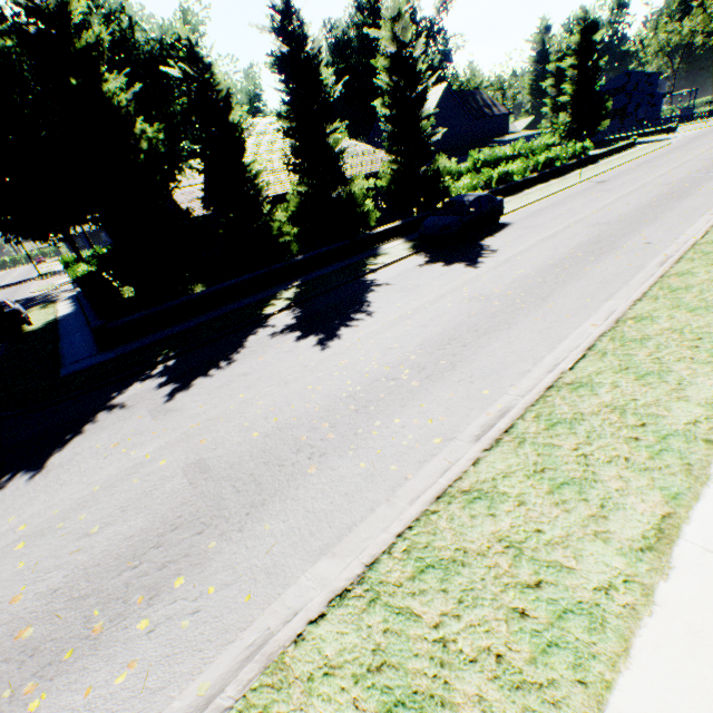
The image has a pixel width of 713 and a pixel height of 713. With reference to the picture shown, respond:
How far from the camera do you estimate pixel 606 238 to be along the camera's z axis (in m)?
11.9

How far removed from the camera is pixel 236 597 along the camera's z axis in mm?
3723

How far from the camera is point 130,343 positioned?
12.2 m

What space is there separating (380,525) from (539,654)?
1829mm

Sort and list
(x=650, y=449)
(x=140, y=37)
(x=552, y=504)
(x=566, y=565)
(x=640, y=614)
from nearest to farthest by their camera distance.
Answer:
(x=640, y=614)
(x=566, y=565)
(x=552, y=504)
(x=650, y=449)
(x=140, y=37)

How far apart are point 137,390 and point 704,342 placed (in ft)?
37.8

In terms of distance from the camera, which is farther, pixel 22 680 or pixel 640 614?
pixel 22 680

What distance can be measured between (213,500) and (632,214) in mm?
17442

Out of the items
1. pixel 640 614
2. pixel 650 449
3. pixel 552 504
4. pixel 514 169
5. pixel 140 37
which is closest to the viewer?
pixel 640 614

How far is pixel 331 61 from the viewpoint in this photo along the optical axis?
60.5m

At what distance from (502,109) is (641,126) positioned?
24170mm

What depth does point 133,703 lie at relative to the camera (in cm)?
307

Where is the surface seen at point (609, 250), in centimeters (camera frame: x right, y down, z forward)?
(773, -325, 1088)

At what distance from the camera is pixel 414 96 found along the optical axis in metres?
19.0

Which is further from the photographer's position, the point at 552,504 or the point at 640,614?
the point at 552,504

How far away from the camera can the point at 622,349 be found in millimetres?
6012

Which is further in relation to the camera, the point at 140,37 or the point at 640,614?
the point at 140,37

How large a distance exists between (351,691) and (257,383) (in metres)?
5.86

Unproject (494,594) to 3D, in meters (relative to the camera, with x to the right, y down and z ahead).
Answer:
(1.22, 2.10, 3.15)

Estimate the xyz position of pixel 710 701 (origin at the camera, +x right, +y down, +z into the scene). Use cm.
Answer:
(233, 227, 234)

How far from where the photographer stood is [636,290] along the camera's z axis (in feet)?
26.7

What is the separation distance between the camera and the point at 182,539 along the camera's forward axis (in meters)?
4.52

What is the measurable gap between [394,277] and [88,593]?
11439 millimetres
